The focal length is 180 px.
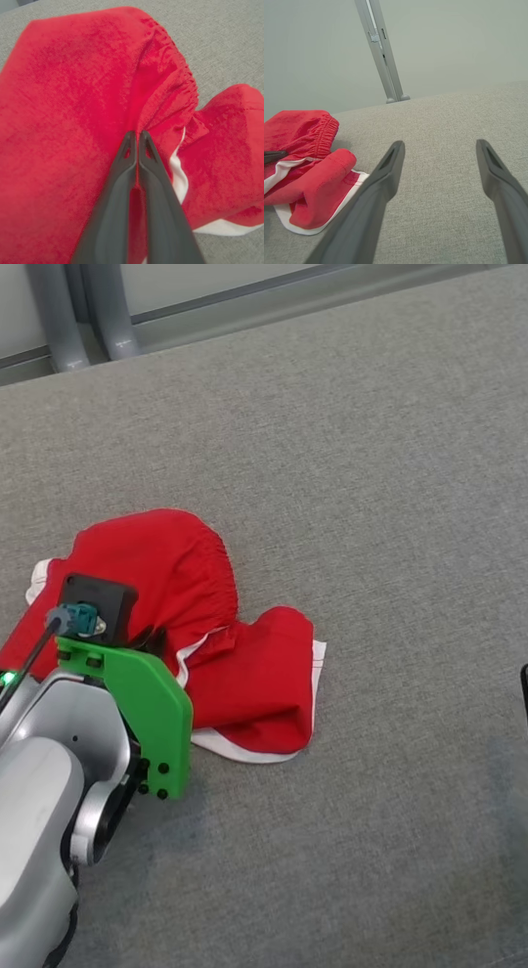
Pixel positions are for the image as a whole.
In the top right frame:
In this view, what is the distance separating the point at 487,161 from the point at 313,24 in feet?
2.437

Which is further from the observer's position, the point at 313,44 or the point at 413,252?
the point at 313,44

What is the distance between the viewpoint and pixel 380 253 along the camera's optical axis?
0.574 ft

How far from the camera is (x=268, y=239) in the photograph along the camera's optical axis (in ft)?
0.723

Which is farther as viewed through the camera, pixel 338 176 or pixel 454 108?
pixel 454 108

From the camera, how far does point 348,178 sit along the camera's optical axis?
0.777 feet

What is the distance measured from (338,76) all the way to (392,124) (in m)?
0.484

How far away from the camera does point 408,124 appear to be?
1.108ft

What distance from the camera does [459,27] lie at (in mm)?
613

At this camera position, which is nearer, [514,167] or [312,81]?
[514,167]

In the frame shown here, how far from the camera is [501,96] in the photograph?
351mm

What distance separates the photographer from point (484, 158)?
0.088 metres

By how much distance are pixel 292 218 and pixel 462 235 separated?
0.609 feet

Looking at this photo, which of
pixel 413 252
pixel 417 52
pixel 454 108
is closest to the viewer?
pixel 413 252

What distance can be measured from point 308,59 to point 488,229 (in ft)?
2.523

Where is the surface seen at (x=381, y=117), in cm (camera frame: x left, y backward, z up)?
(2.9, -39.0, 3.0)

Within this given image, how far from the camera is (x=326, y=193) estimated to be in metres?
0.213

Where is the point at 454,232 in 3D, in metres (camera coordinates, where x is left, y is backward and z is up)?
(-0.056, -0.166, -0.097)

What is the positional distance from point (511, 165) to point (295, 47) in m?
0.766

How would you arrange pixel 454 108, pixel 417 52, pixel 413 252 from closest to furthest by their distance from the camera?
pixel 413 252 < pixel 454 108 < pixel 417 52

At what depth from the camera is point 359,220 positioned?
6.7 centimetres

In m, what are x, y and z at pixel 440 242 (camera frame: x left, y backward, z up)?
(-0.041, -0.164, -0.104)

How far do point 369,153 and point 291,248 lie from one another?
141 millimetres
